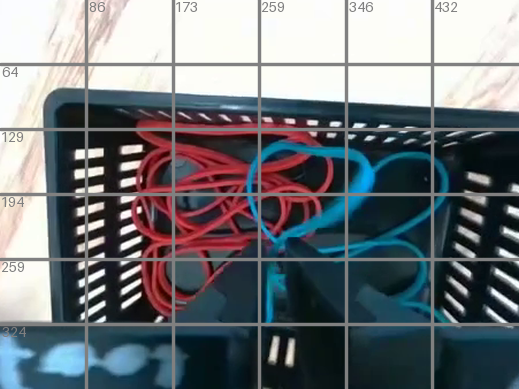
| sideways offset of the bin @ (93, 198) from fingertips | 0.07 meters left. |
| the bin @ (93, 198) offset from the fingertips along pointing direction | 0.03 meters. |
